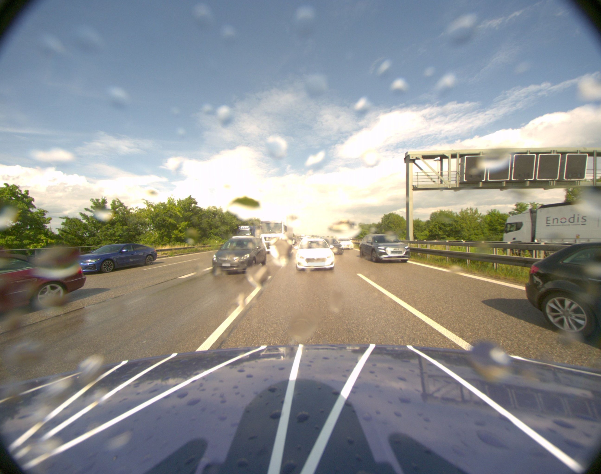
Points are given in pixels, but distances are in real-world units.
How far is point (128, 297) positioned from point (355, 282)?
725 centimetres

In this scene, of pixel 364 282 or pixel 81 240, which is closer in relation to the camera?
pixel 364 282

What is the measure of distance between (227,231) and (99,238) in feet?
84.5

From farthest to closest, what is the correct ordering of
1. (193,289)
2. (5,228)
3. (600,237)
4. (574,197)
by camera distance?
(574,197)
(5,228)
(600,237)
(193,289)

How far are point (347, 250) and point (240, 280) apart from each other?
1698 cm

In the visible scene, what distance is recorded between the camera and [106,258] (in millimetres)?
10736

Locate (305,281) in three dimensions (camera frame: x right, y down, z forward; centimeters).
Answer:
(16, 158, 787)

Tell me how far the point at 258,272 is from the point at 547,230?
21989mm

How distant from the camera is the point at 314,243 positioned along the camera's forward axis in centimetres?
1136

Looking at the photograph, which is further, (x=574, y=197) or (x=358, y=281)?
(x=574, y=197)

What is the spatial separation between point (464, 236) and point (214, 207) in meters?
55.5

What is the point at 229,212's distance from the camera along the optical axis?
55959mm

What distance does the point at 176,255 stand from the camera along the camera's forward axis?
22.3m

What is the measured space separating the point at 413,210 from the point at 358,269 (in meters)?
9.15

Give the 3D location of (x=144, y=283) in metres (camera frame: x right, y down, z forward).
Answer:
(-6.21, 1.75, 8.32)

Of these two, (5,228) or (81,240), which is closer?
(5,228)

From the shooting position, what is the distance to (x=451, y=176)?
51.7ft

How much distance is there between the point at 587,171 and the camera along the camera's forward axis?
1502 cm

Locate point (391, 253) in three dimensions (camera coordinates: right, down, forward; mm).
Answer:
(4888, 768, 11436)

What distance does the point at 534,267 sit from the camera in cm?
349

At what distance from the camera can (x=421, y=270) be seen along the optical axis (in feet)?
31.4

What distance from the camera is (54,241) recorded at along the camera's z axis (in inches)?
665

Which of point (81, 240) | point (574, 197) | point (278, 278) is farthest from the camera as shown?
point (574, 197)
